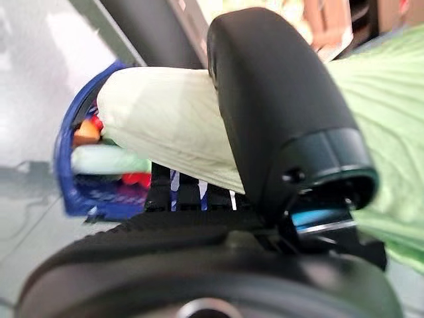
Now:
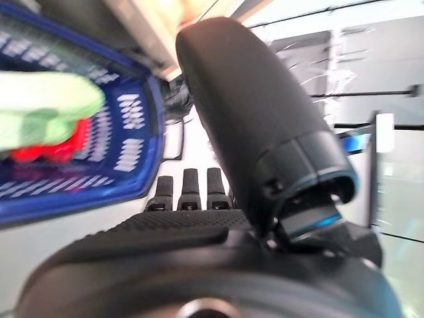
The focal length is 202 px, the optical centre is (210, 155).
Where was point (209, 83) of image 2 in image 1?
on the gripper
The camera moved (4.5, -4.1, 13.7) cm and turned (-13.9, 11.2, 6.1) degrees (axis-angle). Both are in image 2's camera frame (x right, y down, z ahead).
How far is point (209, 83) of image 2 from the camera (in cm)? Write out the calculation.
In image 1: it moves with the camera, so can't triangulate
Depth ≈ 6.8 cm
